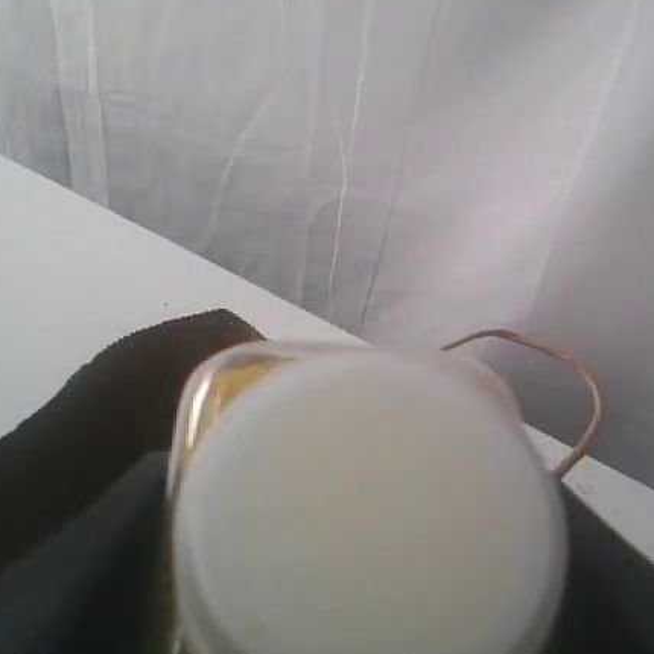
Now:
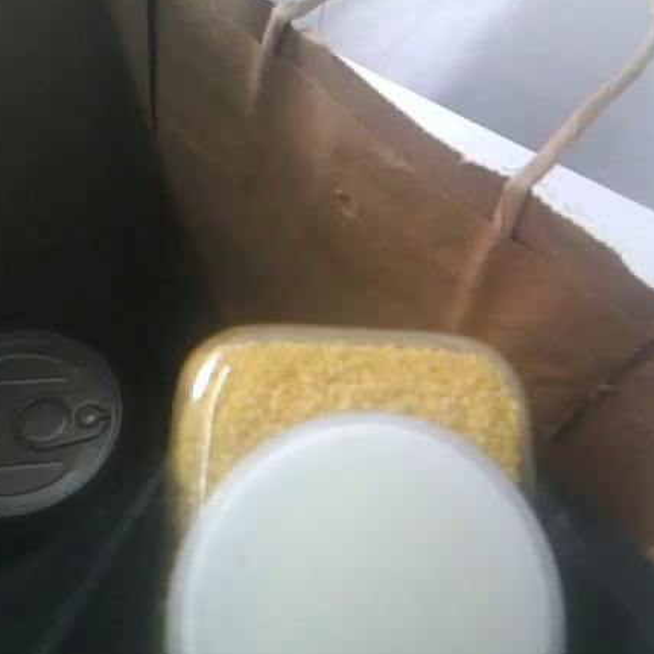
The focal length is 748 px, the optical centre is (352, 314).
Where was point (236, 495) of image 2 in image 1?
moved
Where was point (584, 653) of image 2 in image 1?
on the gripper
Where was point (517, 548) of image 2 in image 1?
moved
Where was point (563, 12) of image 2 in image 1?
[579, 321]
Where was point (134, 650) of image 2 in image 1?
on the gripper
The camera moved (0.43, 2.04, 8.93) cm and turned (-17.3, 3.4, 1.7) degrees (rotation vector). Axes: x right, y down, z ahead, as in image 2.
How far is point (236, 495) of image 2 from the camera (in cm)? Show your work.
Same point in image 1: it moved, so can't triangulate
Estimated depth ≈ 7.2 cm
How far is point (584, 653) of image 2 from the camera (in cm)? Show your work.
Same point in image 1: it moves with the camera, so can't triangulate
Estimated depth ≈ 7.0 cm
